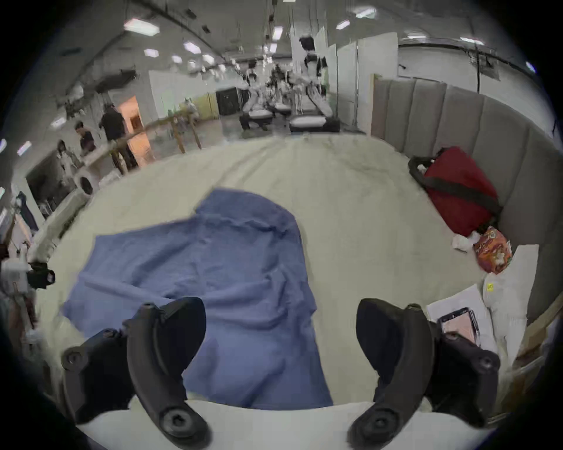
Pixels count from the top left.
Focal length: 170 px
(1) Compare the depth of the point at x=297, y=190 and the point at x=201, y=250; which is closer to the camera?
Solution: That would be the point at x=201, y=250.
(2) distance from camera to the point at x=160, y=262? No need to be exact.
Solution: Roughly 25 cm.
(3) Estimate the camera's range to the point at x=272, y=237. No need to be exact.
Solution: Roughly 27 cm.
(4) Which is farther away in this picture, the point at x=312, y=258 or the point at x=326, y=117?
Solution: The point at x=326, y=117 is further.
